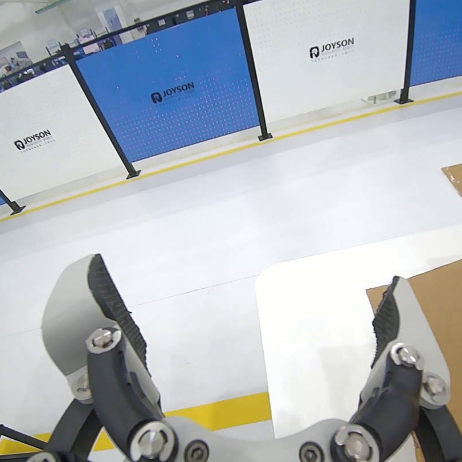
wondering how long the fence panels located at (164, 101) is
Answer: ~1.400 metres
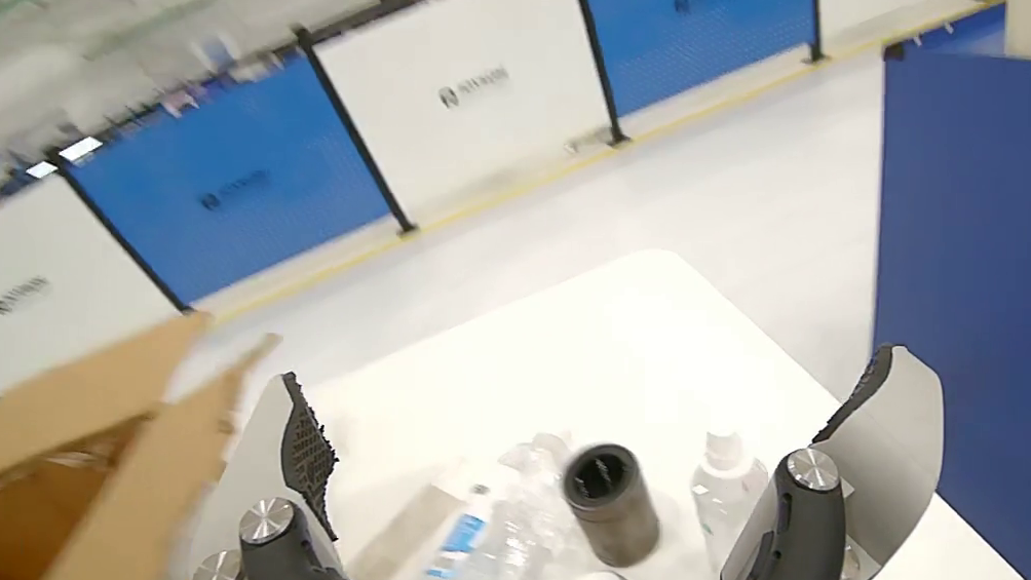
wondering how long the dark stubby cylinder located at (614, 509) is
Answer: ~0.081 metres
